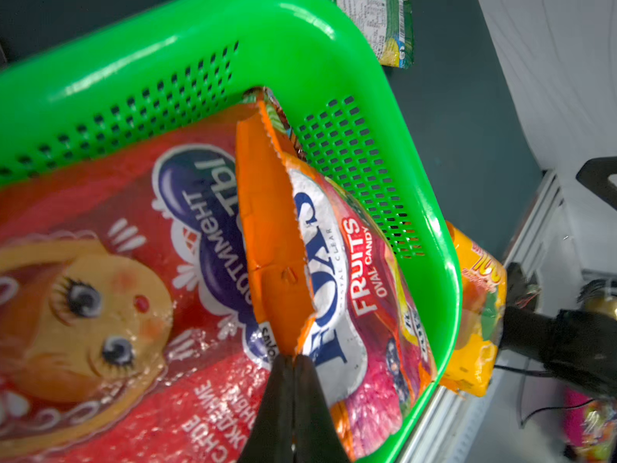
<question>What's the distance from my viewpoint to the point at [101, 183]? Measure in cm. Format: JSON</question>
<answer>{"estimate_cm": 9.4}</answer>
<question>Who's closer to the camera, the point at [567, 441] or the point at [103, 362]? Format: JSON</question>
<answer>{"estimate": "point at [103, 362]"}</answer>
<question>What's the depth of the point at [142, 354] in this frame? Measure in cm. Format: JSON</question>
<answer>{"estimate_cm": 9.6}</answer>
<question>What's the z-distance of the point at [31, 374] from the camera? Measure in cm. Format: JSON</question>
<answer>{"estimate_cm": 7.6}</answer>
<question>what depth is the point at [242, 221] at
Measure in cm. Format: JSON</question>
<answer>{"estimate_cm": 10.1}</answer>
